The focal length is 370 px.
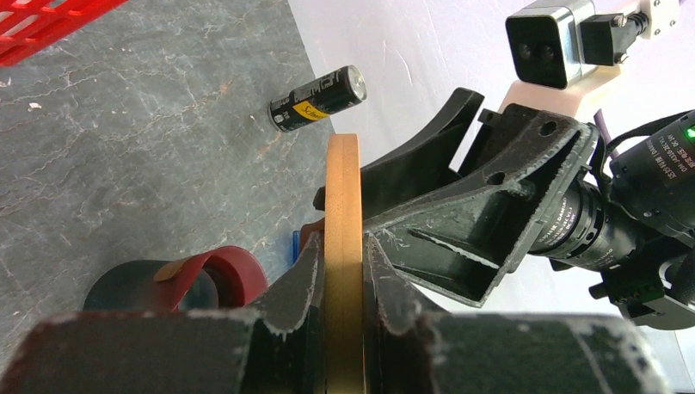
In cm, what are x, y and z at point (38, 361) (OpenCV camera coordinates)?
(-2.6, 1.4, 3.1)

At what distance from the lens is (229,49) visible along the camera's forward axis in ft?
1.77

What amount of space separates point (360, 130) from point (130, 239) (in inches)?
20.54

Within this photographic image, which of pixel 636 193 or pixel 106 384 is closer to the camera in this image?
pixel 106 384

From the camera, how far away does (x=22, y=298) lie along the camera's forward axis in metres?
0.27

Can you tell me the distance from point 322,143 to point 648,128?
533mm

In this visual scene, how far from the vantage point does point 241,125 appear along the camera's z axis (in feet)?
1.71

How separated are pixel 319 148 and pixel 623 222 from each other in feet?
1.71

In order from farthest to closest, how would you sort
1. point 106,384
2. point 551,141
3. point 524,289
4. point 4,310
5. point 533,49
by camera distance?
point 524,289
point 4,310
point 533,49
point 551,141
point 106,384

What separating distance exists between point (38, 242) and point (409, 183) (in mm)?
289

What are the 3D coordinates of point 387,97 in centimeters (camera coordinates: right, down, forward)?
(8.0, -19.8, 74.0)

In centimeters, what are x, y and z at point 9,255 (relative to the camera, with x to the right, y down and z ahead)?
(-24.8, 4.3, 27.2)

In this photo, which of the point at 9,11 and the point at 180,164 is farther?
the point at 180,164

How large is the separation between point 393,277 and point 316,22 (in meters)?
0.77

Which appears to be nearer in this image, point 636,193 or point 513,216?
point 513,216

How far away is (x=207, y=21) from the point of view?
0.51 m

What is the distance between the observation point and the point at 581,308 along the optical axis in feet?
2.26

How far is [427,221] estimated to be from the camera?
175mm

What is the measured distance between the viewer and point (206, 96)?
47.9cm

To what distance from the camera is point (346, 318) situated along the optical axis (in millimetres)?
105

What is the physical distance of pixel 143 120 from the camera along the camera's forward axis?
393mm

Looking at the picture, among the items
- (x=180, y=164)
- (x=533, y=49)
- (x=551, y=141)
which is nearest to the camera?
(x=551, y=141)

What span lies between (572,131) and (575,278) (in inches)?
25.16
